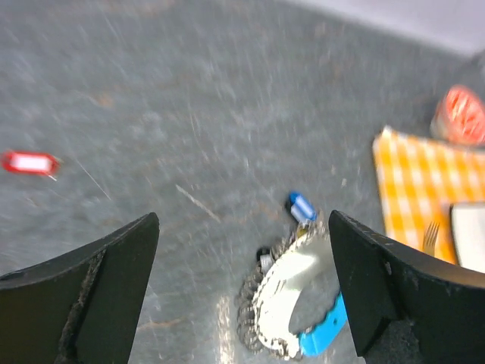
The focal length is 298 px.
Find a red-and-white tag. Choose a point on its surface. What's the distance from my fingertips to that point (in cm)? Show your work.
Where the fingertips would meet: pixel (243, 220), depth ≈ 14.9 cm
Red-and-white tag: pixel (30, 162), depth ≈ 30.6 cm
Forward = object depth − fingertip depth = 30.6 − 14.9 = 15.7 cm
Right of the fingertips ≈ -22.4 cm
Down from the fingertips ≈ -4.0 cm
Distance = √(forward² + right² + down²) = √(15.7² + (-22.4)² + (-4.0)²) = 27.6 cm
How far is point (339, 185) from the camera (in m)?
0.45
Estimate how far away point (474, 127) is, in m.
0.57
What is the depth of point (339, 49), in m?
0.55
